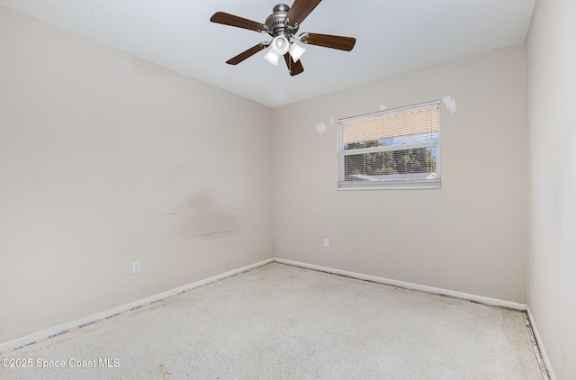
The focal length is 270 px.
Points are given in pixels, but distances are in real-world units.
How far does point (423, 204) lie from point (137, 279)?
3001mm

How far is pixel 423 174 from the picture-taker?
9.71ft

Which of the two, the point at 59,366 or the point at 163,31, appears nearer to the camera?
the point at 59,366

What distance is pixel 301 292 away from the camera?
293cm

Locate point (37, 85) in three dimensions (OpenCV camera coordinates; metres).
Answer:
(-1.89, -0.79, 2.05)

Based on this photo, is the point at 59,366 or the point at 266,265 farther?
the point at 266,265

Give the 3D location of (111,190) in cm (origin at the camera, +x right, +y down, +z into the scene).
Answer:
(-159, 0, 245)

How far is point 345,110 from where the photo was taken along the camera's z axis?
11.4 feet

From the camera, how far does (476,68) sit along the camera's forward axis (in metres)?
2.59

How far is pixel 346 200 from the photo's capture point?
346cm

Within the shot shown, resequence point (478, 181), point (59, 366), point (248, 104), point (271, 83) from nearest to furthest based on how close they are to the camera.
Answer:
point (59, 366) → point (478, 181) → point (271, 83) → point (248, 104)

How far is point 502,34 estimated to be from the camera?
226 cm

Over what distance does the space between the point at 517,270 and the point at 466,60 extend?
79.2 inches

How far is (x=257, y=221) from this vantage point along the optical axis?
398cm

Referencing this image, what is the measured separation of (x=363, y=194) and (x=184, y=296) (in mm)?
2312

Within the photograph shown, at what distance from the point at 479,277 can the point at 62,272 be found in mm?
3646

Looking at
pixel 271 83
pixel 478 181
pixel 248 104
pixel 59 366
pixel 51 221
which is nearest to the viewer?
pixel 59 366

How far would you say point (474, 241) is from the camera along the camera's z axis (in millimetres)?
2617

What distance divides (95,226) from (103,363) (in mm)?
1114

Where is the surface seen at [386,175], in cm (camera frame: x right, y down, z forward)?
(116, -18, 321)

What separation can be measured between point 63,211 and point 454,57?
3739 millimetres

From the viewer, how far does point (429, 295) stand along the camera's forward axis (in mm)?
2773

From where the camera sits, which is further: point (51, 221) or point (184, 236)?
point (184, 236)
